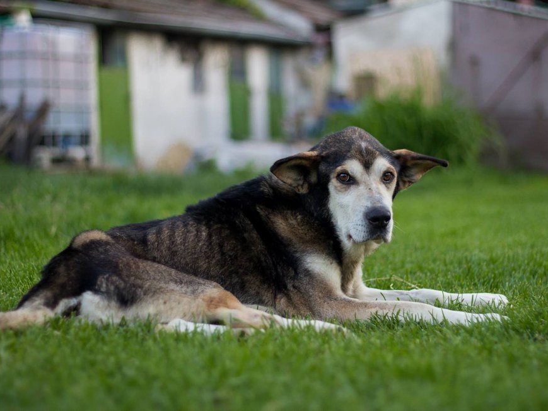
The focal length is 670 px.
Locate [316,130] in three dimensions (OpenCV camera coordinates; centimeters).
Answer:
(139, -247, 2209)

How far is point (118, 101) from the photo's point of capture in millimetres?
17709

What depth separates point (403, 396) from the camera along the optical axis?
265 cm

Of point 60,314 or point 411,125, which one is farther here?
point 411,125

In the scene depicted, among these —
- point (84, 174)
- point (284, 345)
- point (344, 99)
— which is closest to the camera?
point (284, 345)

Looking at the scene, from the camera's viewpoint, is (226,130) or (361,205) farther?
(226,130)

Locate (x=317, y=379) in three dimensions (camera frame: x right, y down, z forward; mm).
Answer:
(192, 767, 2972)

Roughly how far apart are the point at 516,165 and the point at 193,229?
574 inches

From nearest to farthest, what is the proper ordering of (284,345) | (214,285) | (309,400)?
(309,400) → (284,345) → (214,285)

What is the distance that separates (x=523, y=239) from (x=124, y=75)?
13002mm

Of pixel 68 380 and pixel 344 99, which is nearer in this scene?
pixel 68 380

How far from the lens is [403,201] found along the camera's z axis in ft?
39.2

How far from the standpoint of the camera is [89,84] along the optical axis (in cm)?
1718

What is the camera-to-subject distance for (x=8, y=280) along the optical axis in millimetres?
5331

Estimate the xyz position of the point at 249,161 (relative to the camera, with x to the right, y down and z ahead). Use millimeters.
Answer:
(-597, -1081, 16363)

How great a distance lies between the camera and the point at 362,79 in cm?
1917

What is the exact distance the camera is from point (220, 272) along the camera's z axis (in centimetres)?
452

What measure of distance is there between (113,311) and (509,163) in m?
15.3

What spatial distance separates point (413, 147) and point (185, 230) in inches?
435

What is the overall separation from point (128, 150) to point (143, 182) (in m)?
6.22

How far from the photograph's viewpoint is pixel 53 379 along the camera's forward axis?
9.69 ft

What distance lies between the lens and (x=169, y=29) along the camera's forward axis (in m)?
18.9

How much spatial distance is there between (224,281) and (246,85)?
17.6 meters
